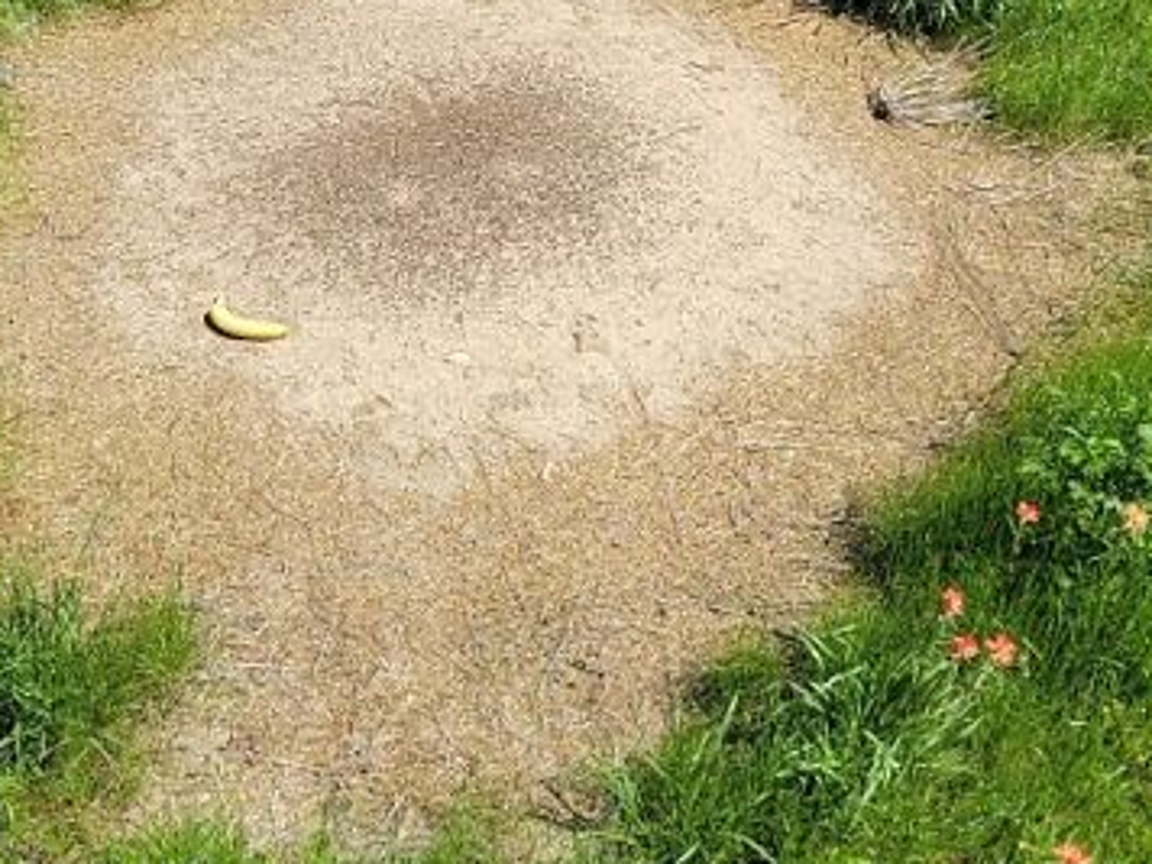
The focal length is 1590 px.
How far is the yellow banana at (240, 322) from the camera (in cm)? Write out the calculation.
Edges: (205, 309), (282, 340)
Physical span ~ 21.3 cm
Span in pixels = sqrt((282 - 205)**2 + (340 - 309)**2) = 83 px
Distance = focal length * physical span / span in pixels = 1590 * 21.3 / 83 = 408.0 cm
